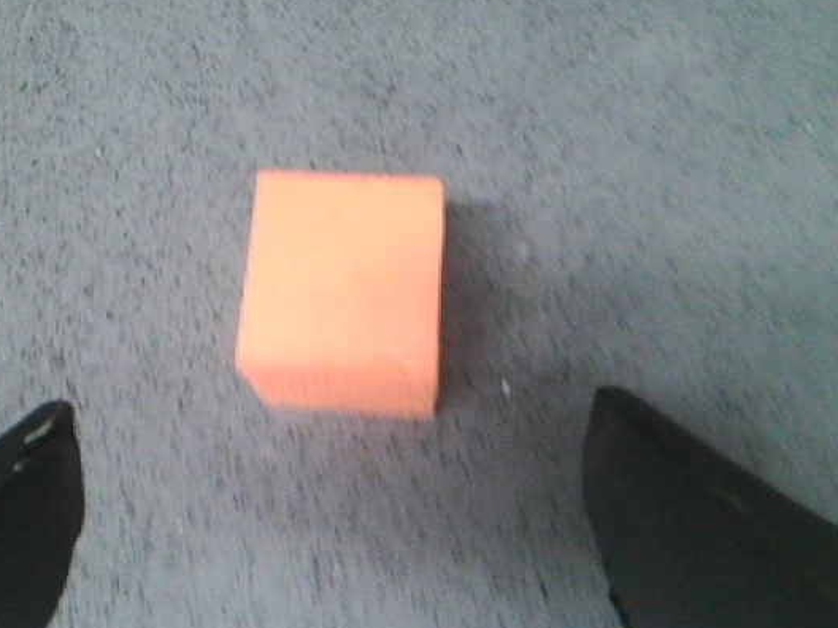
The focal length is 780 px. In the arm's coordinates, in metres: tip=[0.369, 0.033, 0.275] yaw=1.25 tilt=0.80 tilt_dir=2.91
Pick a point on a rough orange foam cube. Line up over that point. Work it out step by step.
Rough orange foam cube: pixel (340, 314)
Going straight down, the gripper lands at: (392, 537)
Gap right in the image ≈ -0.011 m
Gap up in the image ≈ 0.058 m
Image right, in the arm's axes = (cos(yaw), sin(yaw)) = (cos(1.25), sin(1.25)) = (0.315, 0.949)
Image up, in the arm's axes = (-sin(yaw), cos(yaw)) = (-0.949, 0.315)
Move = gap right · image right + gap up · image up = -0.011 · (0.315, 0.949) + 0.058 · (-0.949, 0.315) = (-0.059, 0.008) m
Goal = tip + move = (0.369, 0.033) + (-0.059, 0.008) = (0.310, 0.041) m
Distance to move = √((-0.059)² + 0.008²) = 0.060 m
Lined up already (within 0.02 m)? 0.060 ≥ 0.02, so no
